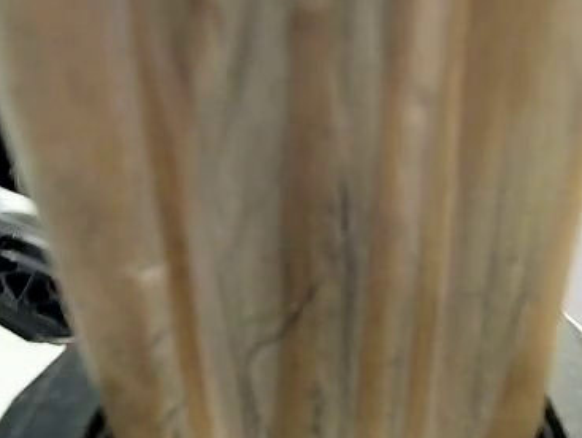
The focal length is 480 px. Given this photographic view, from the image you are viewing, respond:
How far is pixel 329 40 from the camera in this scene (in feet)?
0.145

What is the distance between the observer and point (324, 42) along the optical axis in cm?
4.4

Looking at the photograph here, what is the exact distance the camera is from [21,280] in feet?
0.847

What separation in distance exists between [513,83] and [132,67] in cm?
3.5

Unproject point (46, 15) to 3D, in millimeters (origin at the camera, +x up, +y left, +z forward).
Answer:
(18, 21, 43)

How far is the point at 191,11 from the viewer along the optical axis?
0.044 meters

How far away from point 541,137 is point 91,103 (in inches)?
1.71

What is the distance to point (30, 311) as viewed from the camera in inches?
10.09

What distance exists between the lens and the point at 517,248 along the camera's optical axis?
51mm

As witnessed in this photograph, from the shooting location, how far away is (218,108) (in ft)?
0.153

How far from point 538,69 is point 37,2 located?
0.045 metres

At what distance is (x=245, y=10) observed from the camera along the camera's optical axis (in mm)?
44

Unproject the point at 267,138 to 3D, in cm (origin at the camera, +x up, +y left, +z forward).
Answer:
(0.8, 0.2, 4.7)

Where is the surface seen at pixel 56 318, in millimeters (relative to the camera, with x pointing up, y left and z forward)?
(-51, 120, 253)

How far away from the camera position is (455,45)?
43mm

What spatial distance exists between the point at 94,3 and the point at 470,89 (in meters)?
0.034
